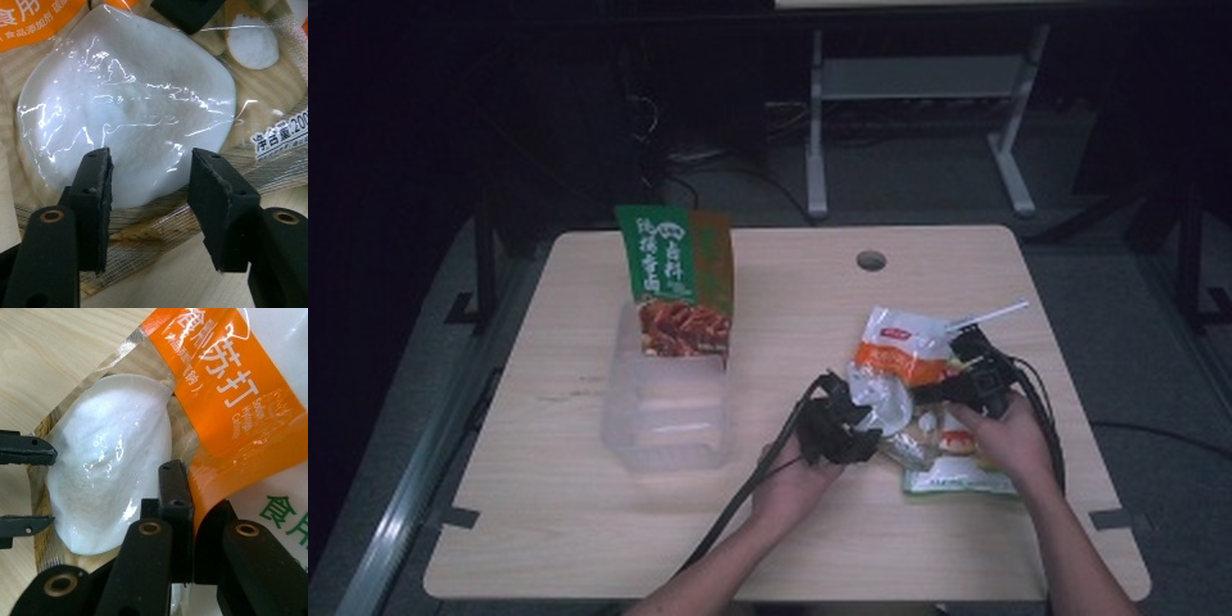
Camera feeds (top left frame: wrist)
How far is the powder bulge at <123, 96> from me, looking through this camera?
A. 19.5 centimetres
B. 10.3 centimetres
B
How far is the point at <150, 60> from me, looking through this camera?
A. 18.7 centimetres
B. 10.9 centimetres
B
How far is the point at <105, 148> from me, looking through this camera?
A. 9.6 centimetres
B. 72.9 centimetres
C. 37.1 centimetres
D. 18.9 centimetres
A
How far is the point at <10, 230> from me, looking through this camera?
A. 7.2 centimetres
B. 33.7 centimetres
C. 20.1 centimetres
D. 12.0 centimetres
D
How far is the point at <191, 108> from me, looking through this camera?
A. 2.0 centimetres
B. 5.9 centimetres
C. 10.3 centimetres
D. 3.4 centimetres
C
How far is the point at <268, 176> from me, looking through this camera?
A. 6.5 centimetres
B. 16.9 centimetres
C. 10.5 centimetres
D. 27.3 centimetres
C
